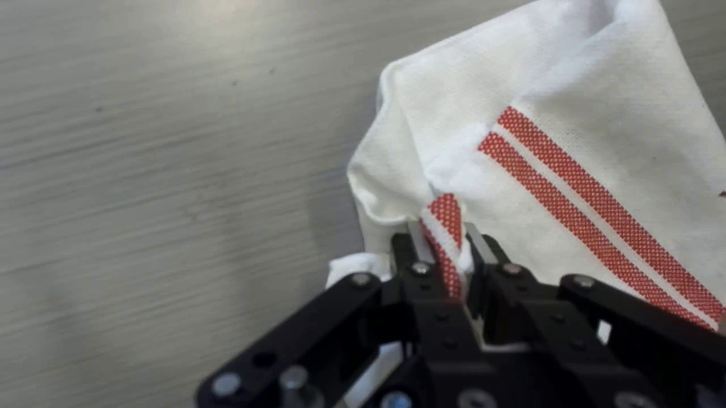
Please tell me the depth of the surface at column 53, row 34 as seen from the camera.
The surface at column 53, row 34 has a depth from the camera of 15.1 cm.
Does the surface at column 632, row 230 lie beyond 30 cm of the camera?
nope
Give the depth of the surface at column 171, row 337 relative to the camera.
In camera coordinates, the surface at column 171, row 337 has a depth of 17.0 cm.
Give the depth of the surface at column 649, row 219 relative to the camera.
From where the picture was taken, the surface at column 649, row 219 is about 18.0 cm away.
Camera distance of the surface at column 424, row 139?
The surface at column 424, row 139 appears at a camera distance of 17.0 cm.
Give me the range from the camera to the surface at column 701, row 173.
The camera's distance to the surface at column 701, row 173 comes out to 17.2 cm.
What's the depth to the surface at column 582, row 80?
The distance between the lens and the surface at column 582, row 80 is 16.4 cm.
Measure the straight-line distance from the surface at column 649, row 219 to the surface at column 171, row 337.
The 3D distance between the surface at column 649, row 219 and the surface at column 171, row 337 comes to 20.8 cm.
